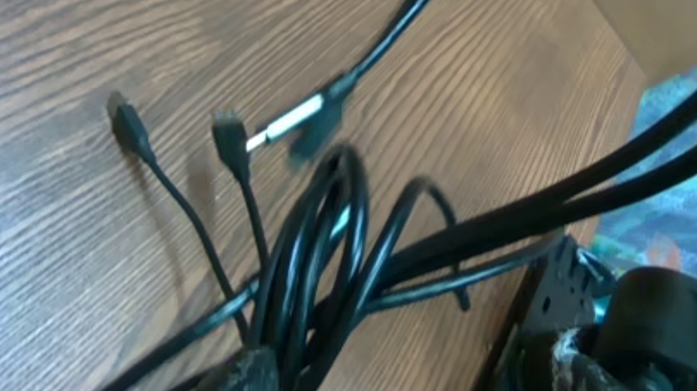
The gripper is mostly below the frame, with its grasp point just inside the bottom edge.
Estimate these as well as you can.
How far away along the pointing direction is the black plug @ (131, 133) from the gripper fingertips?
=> Around 0.220m forward.
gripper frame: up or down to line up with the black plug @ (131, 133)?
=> Move down.
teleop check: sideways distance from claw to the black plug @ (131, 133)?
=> Should be 0.164m to the left.
